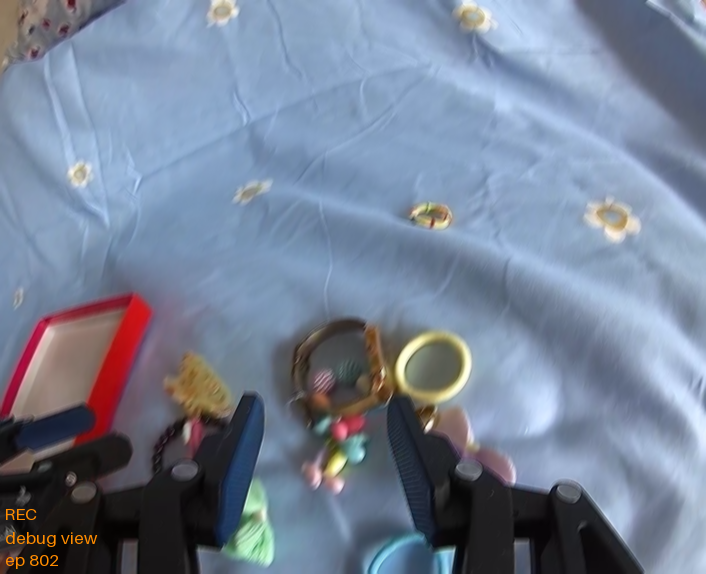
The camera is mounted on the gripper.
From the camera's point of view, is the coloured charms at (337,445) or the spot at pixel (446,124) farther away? Looking at the spot at pixel (446,124) and the coloured charms at (337,445), the one further back is the spot at pixel (446,124).
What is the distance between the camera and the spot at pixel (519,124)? The z-distance from the camera to the spot at pixel (519,124) is 11.5 in.
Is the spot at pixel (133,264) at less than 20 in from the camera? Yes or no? Yes
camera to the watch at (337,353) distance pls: The watch at (337,353) lies at roughly 7.7 in from the camera.
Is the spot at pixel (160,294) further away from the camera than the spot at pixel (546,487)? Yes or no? Yes
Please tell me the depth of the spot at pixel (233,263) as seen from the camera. The image puts the spot at pixel (233,263) at a depth of 11.0 in.
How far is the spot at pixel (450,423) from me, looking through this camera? The distance from the camera to the spot at pixel (450,423) comes out to 5.6 in.
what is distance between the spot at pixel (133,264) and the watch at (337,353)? The direct distance between the spot at pixel (133,264) and the watch at (337,353) works out to 11.5 in.
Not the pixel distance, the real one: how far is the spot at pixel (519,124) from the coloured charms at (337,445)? Measured point to point, the spot at pixel (519,124) and the coloured charms at (337,445) are 12.7 in apart.
